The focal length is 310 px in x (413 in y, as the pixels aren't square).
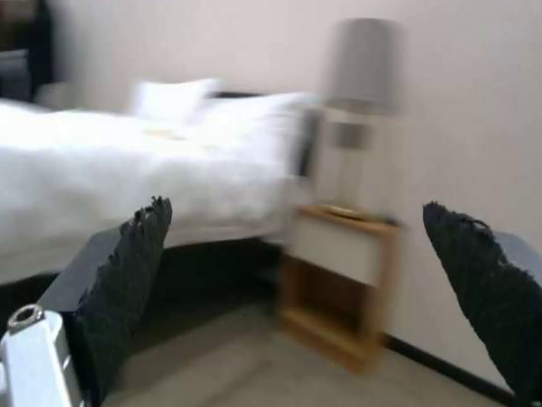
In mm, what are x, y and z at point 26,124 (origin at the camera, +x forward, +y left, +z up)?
(741, 581, 140)

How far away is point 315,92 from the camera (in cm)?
162.7

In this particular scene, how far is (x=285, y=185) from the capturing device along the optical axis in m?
1.459

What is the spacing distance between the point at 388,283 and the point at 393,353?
0.810 ft

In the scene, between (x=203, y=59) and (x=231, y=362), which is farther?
(x=203, y=59)

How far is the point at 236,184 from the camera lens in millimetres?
1137

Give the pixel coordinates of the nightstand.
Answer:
(343, 281)

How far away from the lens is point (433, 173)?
1.335 metres

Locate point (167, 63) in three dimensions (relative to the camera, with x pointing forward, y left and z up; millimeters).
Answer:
(2247, 744, 753)

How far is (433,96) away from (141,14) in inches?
82.63

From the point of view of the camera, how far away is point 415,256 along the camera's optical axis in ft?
4.493

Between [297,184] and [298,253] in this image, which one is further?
[297,184]

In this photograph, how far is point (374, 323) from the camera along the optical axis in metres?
1.285

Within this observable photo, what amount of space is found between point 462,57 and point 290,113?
78.1cm

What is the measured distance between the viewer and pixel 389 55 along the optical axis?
143.1cm

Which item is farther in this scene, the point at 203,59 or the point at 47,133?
the point at 203,59

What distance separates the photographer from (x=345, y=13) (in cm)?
153.4

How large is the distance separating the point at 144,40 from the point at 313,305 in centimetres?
194.1
